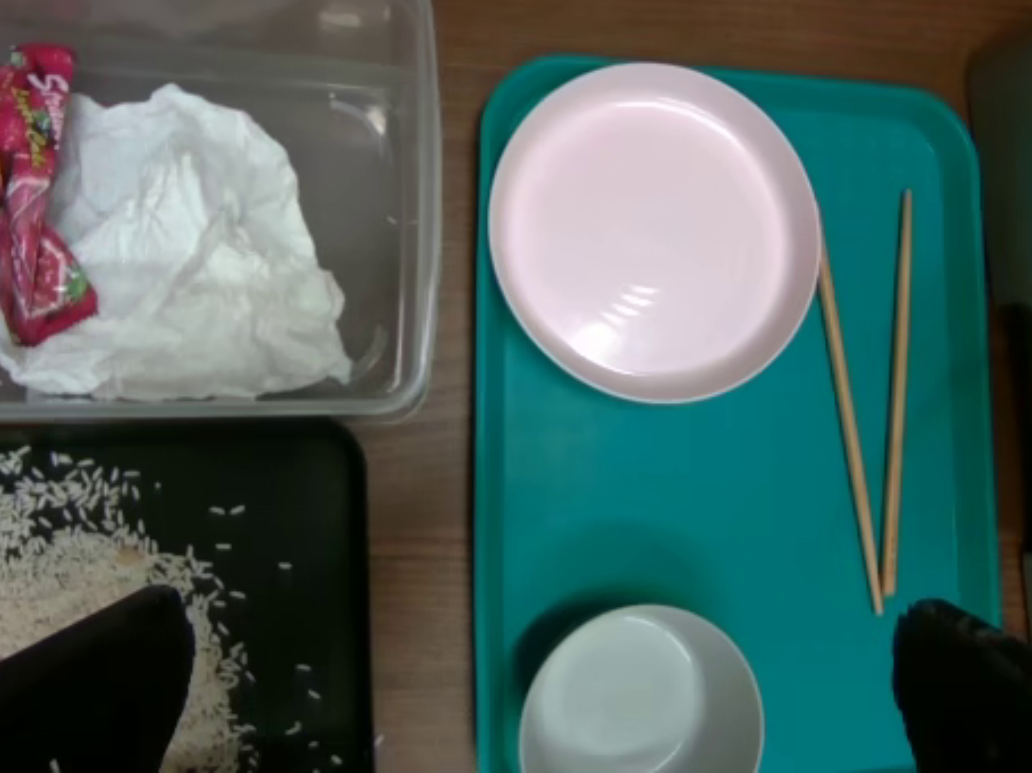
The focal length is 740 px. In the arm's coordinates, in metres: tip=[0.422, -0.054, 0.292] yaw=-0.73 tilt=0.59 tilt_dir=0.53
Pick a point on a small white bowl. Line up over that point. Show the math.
Small white bowl: at (643, 703)
Spot straight below the gripper: (428, 488)
Offset right in the picture ≈ 0.115 m
Offset up in the picture ≈ -0.113 m
Picture right, in the arm's axes = (cos(yaw), sin(yaw)) = (cos(-0.73), sin(-0.73)) = (0.745, -0.667)
Picture up, in the arm's axes = (-sin(yaw), cos(yaw)) = (0.667, 0.745)
Move = offset right · picture right + offset up · picture up = 0.115 · (0.745, -0.667) + (-0.113) · (0.667, 0.745) = (0.010, -0.161) m
Goal = tip + move = (0.422, -0.054) + (0.010, -0.161) = (0.432, -0.215) m
Length of the move = √(0.010² + (-0.161)²) = 0.161 m
Lined up to begin with (within 0.02 m)? 0.161 ≥ 0.02, so no
